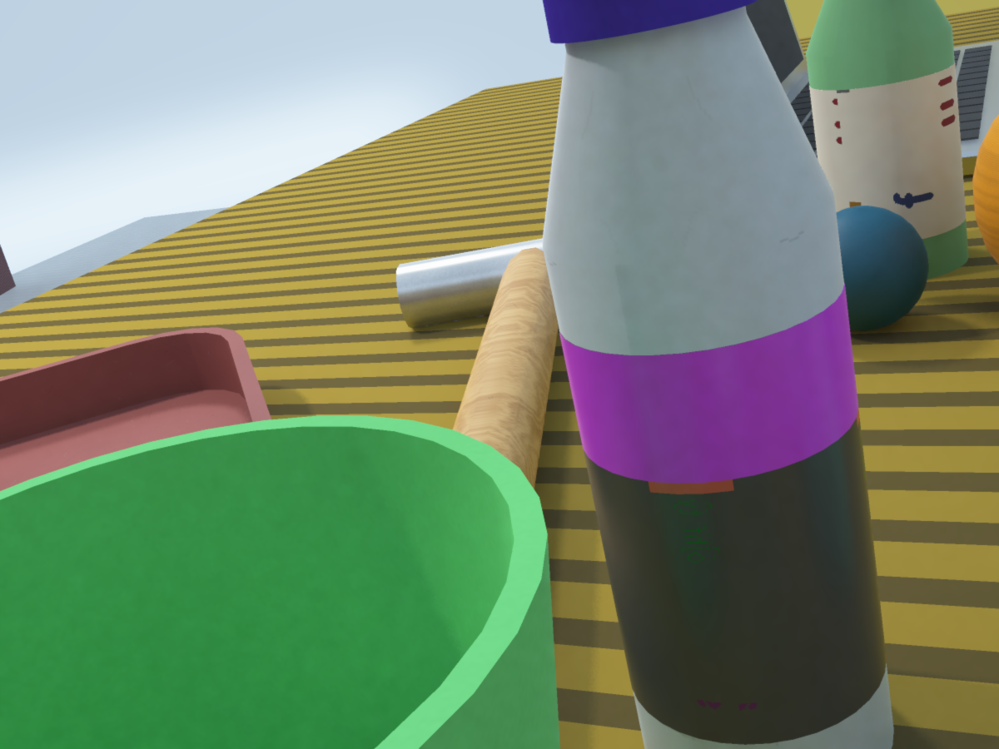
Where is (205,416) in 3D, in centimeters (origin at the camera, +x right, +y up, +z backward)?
(-10.8, -1.5, -42.4)

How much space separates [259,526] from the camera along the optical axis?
0.478ft

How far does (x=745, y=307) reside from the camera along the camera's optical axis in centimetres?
15.8

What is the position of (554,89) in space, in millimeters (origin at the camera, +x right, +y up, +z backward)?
(52, 274, -1110)

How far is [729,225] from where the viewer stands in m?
0.155

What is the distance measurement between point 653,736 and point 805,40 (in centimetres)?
97.0

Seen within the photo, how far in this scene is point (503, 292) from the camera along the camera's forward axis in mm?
417

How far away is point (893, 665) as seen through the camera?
0.217m

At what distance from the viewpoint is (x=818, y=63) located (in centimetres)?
39.7

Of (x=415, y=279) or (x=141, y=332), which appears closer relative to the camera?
(x=415, y=279)

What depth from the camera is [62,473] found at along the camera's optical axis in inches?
5.61

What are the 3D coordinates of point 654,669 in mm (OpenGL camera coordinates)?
(25, -48, -188)

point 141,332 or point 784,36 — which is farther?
point 784,36

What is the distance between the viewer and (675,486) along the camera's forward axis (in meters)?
0.169

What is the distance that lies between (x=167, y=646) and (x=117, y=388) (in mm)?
322

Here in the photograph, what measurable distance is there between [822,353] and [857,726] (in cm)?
6.4

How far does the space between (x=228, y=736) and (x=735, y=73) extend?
0.111m

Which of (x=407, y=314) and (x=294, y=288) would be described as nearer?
(x=407, y=314)

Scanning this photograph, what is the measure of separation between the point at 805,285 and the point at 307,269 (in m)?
0.487

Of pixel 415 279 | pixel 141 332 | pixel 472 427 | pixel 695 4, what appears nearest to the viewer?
pixel 695 4

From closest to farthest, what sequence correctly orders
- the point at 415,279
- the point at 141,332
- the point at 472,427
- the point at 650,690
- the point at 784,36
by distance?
the point at 650,690 < the point at 472,427 < the point at 415,279 < the point at 141,332 < the point at 784,36

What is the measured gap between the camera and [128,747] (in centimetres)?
14.8
